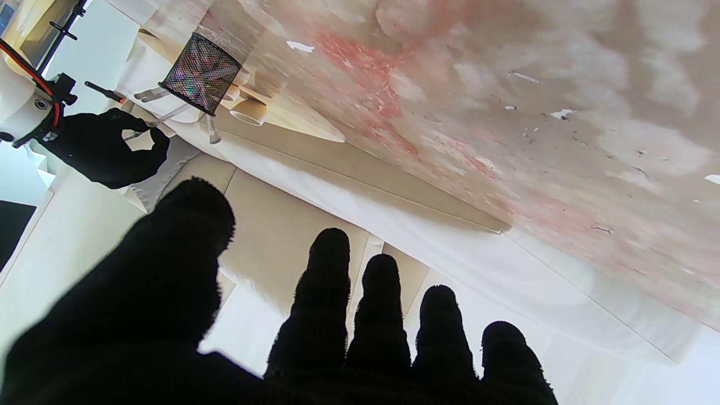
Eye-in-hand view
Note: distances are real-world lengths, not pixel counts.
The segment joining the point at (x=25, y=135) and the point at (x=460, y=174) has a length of 54.1 cm.
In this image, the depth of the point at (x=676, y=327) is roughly 40.3 cm.
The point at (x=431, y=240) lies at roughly 53.6 cm from the camera.
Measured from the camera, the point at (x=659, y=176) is 14.8 cm away.
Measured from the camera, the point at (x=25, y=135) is 37.6 cm away.
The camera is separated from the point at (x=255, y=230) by 65.8 cm.
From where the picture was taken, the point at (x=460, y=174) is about 36.9 cm away.
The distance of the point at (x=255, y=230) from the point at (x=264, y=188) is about 9.6 cm.
